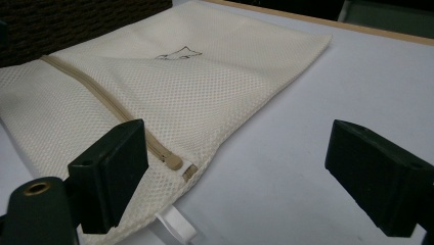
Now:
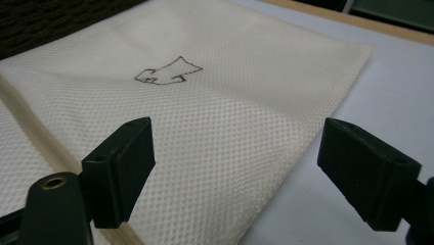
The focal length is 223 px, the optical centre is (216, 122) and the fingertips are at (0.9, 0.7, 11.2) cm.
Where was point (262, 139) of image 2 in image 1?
[245, 90]
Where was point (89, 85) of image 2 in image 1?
[121, 62]
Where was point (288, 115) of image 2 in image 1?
[263, 77]
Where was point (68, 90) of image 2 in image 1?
[109, 65]
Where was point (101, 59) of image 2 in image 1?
[127, 50]
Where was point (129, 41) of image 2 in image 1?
[147, 38]
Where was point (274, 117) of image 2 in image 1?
[254, 78]
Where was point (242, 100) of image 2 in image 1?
[231, 68]
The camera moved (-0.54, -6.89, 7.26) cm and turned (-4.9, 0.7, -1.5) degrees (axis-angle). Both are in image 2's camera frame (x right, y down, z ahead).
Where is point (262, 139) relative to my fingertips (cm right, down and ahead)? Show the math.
In image 1: (245, 90)
Lens distortion: small
With the camera's turn undone = (245, 90) rotated by (4.9, -0.7, 1.5) degrees = (244, 71)
Shift in y = 71 - 139 = -68 px
Pixels from centre = 71 - 122 = -51 px
Depth = (focal length * move down - pixels from centre * move ahead) / shift = (223 * (-6.89) - (-51) * 7.26) / (-68) = (-1536.47 - (-370.26)) / (-68) = -1166.21 / (-68) = 17.2 cm
Right of the camera = (x - centre x) * depth / focal length = (262 - 216) * 17.2 / 223 = 3.5 cm
Down from the camera = (y - centre y) * depth / focal length = (139 - 122) * 17.2 / 223 = 1.3 cm
From the fingertips = (right, down, depth) - fingertips = (3.5, 1.3, 17.2) - (0.9, 0.7, 11.2) = (2.6, 0.6, 6.0) cm
Between the fingers? no
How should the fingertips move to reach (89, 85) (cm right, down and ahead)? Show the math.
In image 1: (121, 62)
Lens distortion: small
With the camera's turn undone = (121, 62) rotated by (4.9, -0.7, 1.5) degrees = (117, 38)
Shift in y = 38 - 85 = -47 px
Pixels from centre = 38 - 122 = -84 px
Depth = (focal length * move down - pixels from centre * move ahead) / shift = (223 * (-6.89) - (-84) * 7.26) / (-47) = (-1536.47 - (-609.84)) / (-47) = -926.63 / (-47) = 19.7 cm
Right of the camera = (x - centre x) * depth / focal length = (89 - 216) * 19.7 / 223 = -11.2 cm
Down from the camera = (y - centre y) * depth / focal length = (85 - 122) * 19.7 / 223 = -3.3 cm
From the fingertips = (right, down, depth) - fingertips = (-11.2, -3.3, 19.7) - (0.9, 0.7, 11.2) = (-12.1, -4.0, 8.5) cm
Between the fingers? no
